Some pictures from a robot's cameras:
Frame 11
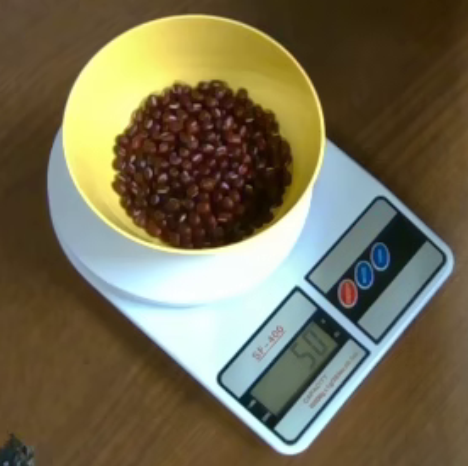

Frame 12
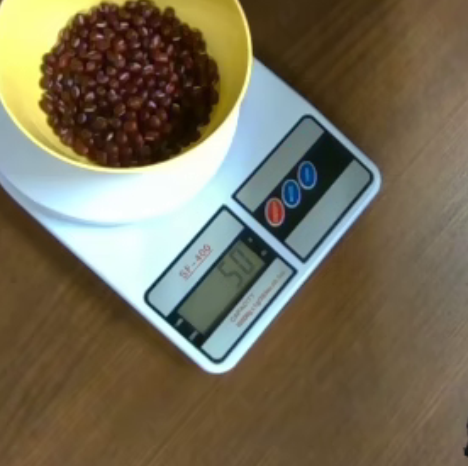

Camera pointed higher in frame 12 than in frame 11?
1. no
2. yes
1
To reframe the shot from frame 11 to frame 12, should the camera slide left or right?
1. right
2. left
1
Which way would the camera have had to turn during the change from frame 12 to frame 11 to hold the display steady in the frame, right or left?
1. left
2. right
2
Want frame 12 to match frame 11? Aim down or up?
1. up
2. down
1
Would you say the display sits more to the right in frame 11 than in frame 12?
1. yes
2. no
1
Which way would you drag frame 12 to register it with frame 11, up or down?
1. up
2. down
2
